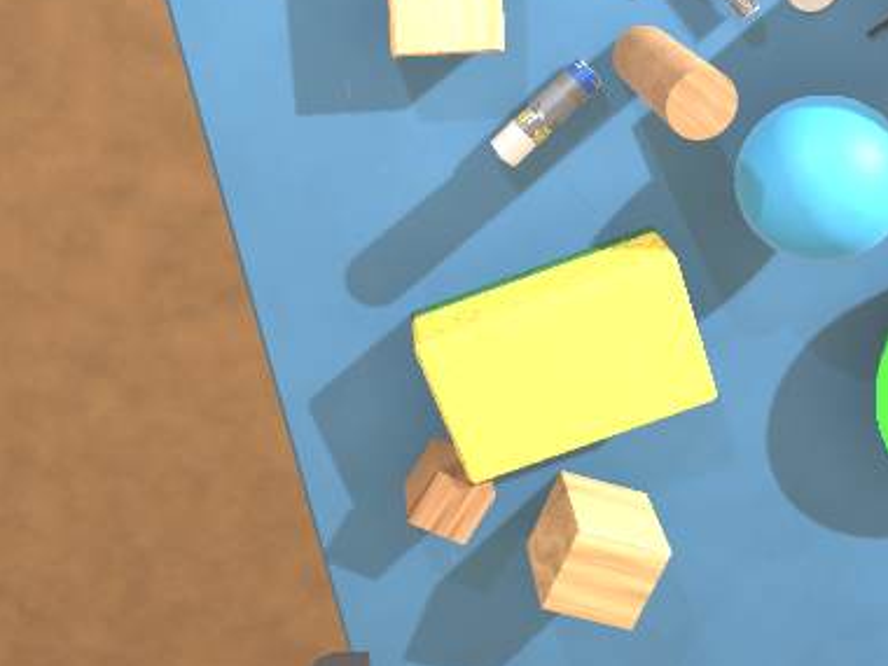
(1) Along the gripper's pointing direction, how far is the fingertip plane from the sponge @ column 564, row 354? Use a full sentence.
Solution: The forward distance from the fingertips along the gripper's pointing direction to the sponge @ column 564, row 354 is 0.301 metres.
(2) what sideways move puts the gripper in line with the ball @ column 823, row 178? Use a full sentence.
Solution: Taken left-right from the claw, the ball @ column 823, row 178 is located 0.119 metres right.
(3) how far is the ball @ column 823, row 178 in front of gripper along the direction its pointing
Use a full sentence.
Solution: The approach-axis offset between the TCP and the ball @ column 823, row 178 is 0.280 metres.
